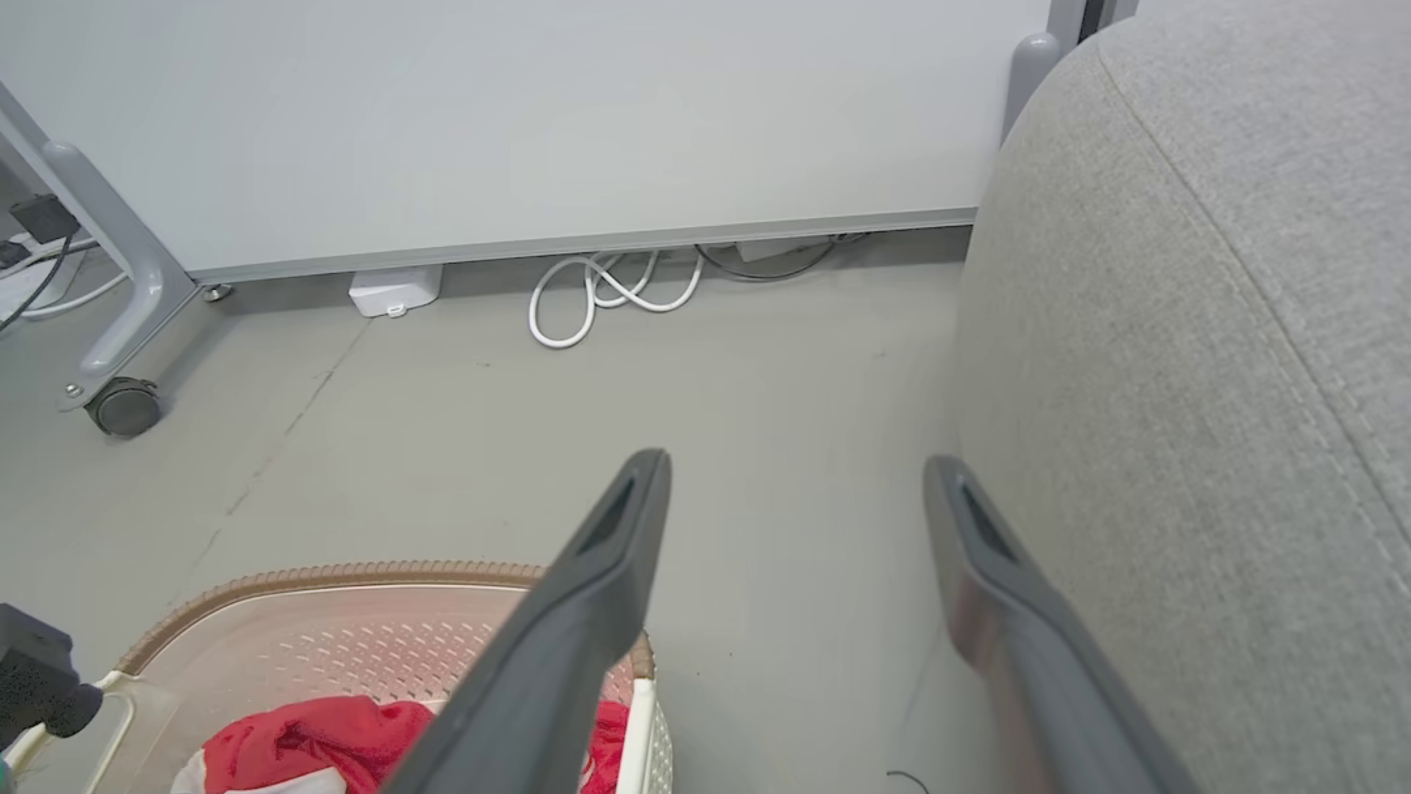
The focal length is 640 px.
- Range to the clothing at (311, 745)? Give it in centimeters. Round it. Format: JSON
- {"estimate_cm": 30}
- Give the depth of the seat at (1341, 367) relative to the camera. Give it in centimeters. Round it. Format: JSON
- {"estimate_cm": 14}
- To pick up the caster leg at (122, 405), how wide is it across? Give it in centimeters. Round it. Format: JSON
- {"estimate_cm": 7}
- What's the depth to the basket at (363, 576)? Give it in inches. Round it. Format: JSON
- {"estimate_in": 13}
